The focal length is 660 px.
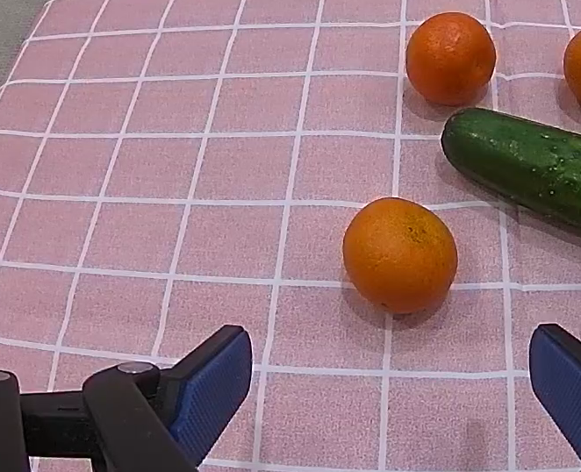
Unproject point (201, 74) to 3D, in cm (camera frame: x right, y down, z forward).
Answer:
(-5.0, -8.7, 34.8)

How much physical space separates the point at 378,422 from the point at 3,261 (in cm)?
19.8

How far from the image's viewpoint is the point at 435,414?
0.24 meters

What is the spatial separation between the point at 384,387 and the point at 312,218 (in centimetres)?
8.3

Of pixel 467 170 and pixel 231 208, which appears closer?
pixel 467 170

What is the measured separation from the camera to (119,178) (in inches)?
12.68

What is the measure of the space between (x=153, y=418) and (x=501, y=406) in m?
0.18

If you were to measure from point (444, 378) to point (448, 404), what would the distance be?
0.01m

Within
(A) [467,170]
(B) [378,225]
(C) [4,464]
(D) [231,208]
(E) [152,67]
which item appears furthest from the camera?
(E) [152,67]

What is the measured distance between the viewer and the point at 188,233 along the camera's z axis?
0.30 metres

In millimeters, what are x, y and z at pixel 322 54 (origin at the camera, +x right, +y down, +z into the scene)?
(16, -96, 340)

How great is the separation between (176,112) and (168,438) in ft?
0.89

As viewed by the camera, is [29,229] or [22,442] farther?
[29,229]

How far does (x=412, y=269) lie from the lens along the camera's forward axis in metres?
0.23

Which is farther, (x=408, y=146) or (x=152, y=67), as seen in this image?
(x=152, y=67)

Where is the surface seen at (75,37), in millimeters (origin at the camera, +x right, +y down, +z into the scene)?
(-138, -121, 386)

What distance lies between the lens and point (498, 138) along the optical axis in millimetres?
257

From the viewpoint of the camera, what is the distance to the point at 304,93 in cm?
32.8

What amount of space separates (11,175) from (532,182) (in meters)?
0.27

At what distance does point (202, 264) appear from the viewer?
28.9 cm

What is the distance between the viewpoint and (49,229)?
0.31m

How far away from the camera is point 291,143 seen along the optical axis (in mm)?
314

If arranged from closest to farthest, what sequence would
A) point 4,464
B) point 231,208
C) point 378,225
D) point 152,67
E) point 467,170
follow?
point 4,464 → point 378,225 → point 467,170 → point 231,208 → point 152,67
